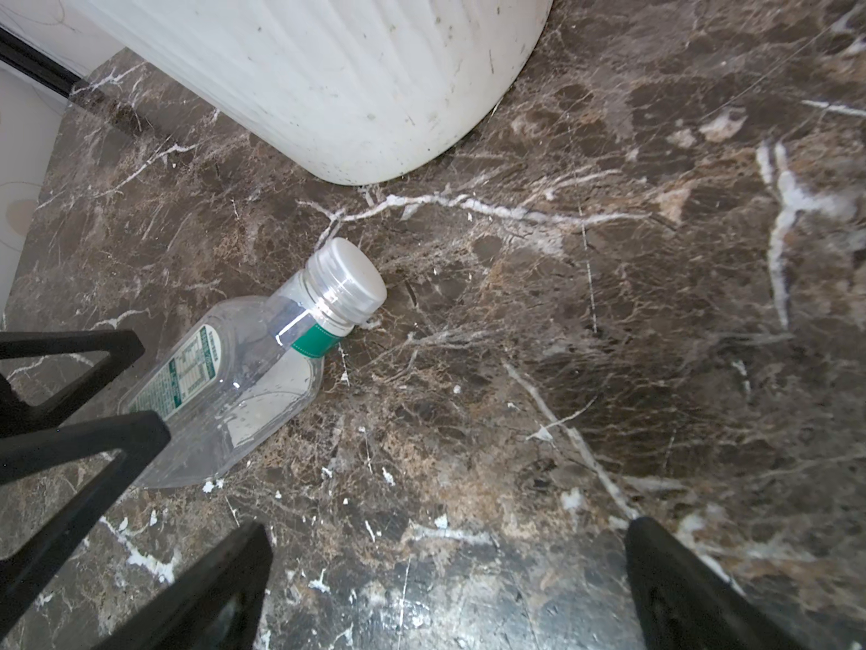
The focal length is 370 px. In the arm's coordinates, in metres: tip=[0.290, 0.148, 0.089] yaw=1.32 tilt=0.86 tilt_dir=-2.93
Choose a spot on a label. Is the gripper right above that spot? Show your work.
Label: pixel (185, 376)
Where the gripper would land: (525, 498)
Offset right in the picture ≈ -0.156 m
Offset up in the picture ≈ 0.052 m
Picture right, in the arm's axes = (cos(yaw), sin(yaw)) = (cos(1.32), sin(1.32)) = (0.248, 0.969)
Picture up, in the arm's axes = (-sin(yaw), cos(yaw)) = (-0.969, 0.248)
Move = offset right × picture right + offset up × picture up = -0.156 × (0.248, 0.969) + 0.052 × (-0.969, 0.248) = (-0.089, -0.138) m
Goal = tip + move = (0.290, 0.148) + (-0.089, -0.138) = (0.201, 0.010) m
Length of the move = √((-0.089)² + (-0.138)²) = 0.164 m
Lined up (within 0.02 m)? 0.164 ≥ 0.02, so no
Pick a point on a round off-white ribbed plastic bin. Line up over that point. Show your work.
Round off-white ribbed plastic bin: pixel (361, 84)
Where the gripper would land: (525, 498)
Offset right in the picture ≈ -0.046 m
Offset up in the picture ≈ 0.167 m
Picture right, in the arm's axes = (cos(yaw), sin(yaw)) = (cos(1.32), sin(1.32)) = (0.248, 0.969)
Picture up, in the arm's axes = (-sin(yaw), cos(yaw)) = (-0.969, 0.248)
Move = offset right × picture right + offset up × picture up = -0.046 × (0.248, 0.969) + 0.167 × (-0.969, 0.248) = (-0.173, -0.003) m
Goal = tip + move = (0.290, 0.148) + (-0.173, -0.003) = (0.117, 0.145) m
Length of the move = √((-0.173)² + (-0.003)²) = 0.173 m
Lined up to begin with (within 0.02 m)? 0.173 ≥ 0.02, so no
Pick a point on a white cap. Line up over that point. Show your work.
White cap: pixel (350, 286)
Where the gripper would land: (525, 498)
Offset right in the picture ≈ -0.067 m
Offset up in the picture ≈ 0.089 m
Picture right, in the arm's axes = (cos(yaw), sin(yaw)) = (cos(1.32), sin(1.32)) = (0.248, 0.969)
Picture up, in the arm's axes = (-sin(yaw), cos(yaw)) = (-0.969, 0.248)
Move = offset right × picture right + offset up × picture up = -0.067 × (0.248, 0.969) + 0.089 × (-0.969, 0.248) = (-0.103, -0.043) m
Goal = tip + move = (0.290, 0.148) + (-0.103, -0.043) = (0.187, 0.105) m
Length of the move = √((-0.103)² + (-0.043)²) = 0.112 m
Lined up to begin with (within 0.02 m)? 0.112 ≥ 0.02, so no
